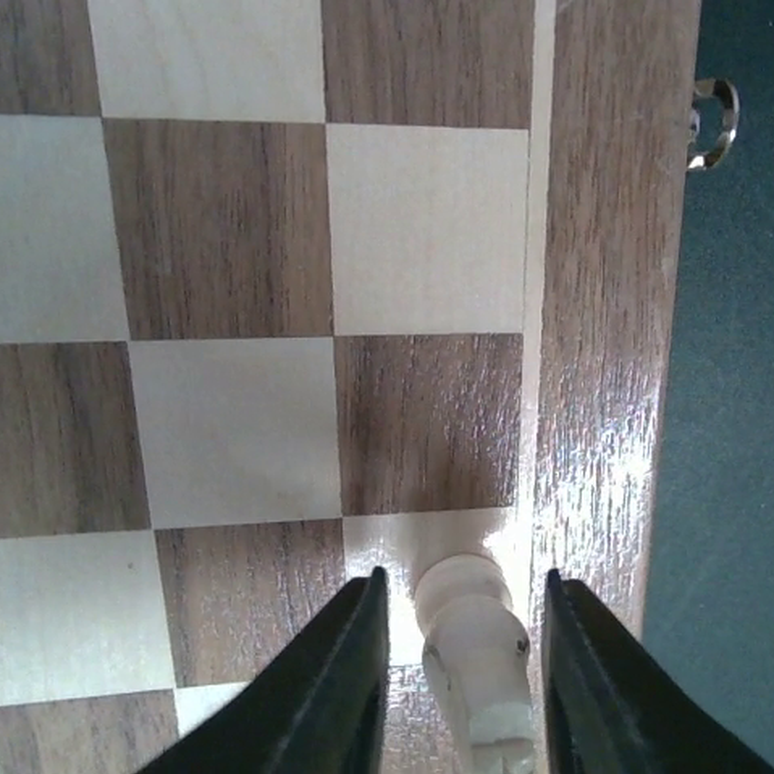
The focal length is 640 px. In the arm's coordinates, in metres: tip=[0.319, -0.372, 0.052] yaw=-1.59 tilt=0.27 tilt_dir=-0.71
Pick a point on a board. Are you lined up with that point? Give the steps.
Board: pixel (608, 323)
Going straight down, the gripper lands at: (467, 611)
Gap right in the image ≈ 0.025 m
Gap up in the image ≈ 0.040 m
Image right, in the arm's axes = (cos(yaw), sin(yaw)) = (cos(-1.59), sin(-1.59)) = (-0.019, -1.000)
Image up, in the arm's axes = (-sin(yaw), cos(yaw)) = (1.000, -0.019)
Move = gap right × image right + gap up × image up = 0.025 × (-0.019, -1.000) + 0.040 × (1.000, -0.019) = (0.040, -0.026) m
Goal = tip + move = (0.319, -0.372) + (0.040, -0.026) = (0.359, -0.398) m
Distance to move = √(0.040² + (-0.026)²) = 0.048 m
Lined up (within 0.02 m)? 0.048 ≥ 0.02, so no
